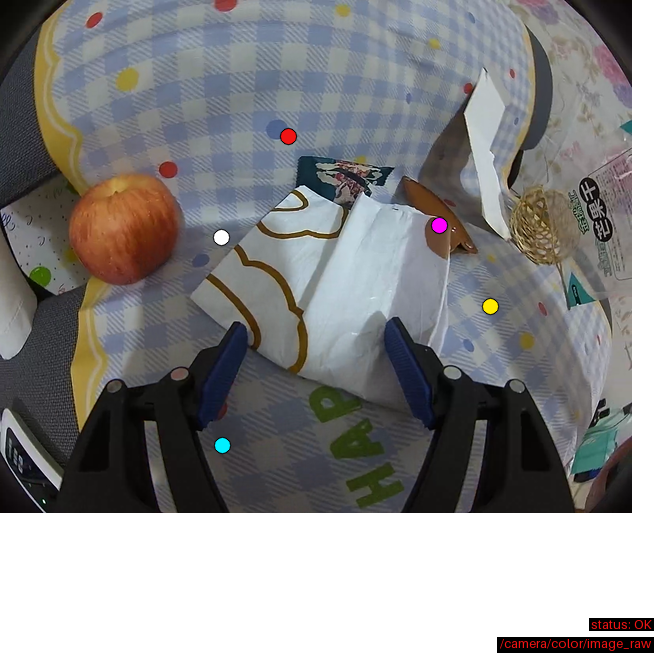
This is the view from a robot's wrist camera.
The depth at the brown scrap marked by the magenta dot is 14.3 centimeters.
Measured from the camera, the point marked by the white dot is 17.2 centimeters away.
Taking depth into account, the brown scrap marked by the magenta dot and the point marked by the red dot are 12.0 centimeters apart.
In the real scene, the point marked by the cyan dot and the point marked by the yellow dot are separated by 18.6 centimeters, point to point.
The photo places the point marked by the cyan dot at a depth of 8.2 centimeters.
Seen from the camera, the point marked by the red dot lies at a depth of 15.4 centimeters.
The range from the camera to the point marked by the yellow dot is 14.1 centimeters.
